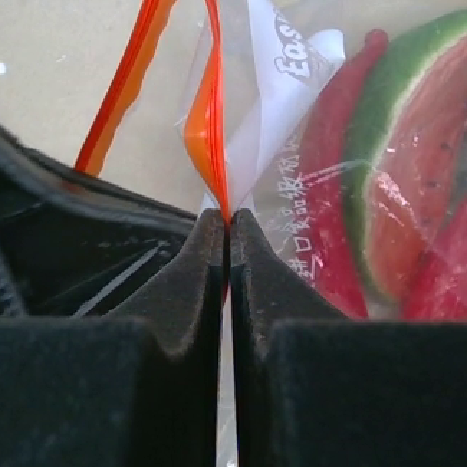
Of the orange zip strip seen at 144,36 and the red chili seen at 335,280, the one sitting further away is the red chili.
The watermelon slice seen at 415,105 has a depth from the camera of 235 millimeters.
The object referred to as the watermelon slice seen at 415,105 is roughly 121 millimeters long.
